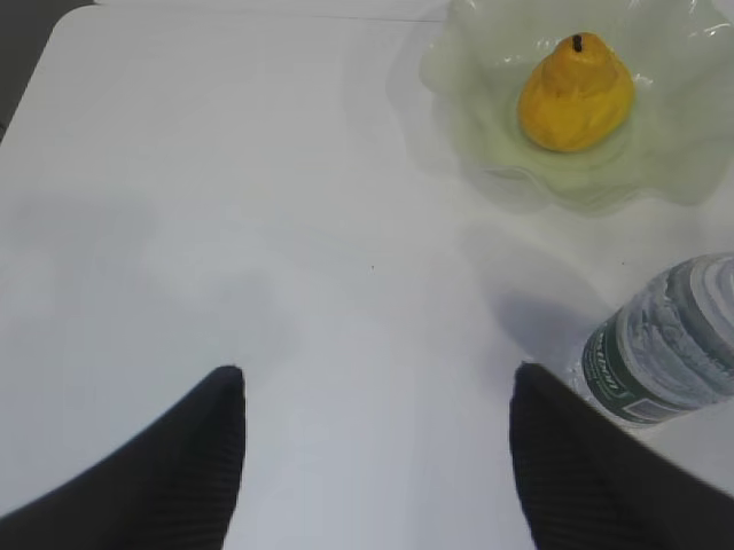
In this picture, how far from the camera is the bottle?
1: 24 cm
2: 16 cm

1

Lateral shift needed to align the end effector with the bottle?
1: 12 cm to the right
2: 12 cm to the left

1

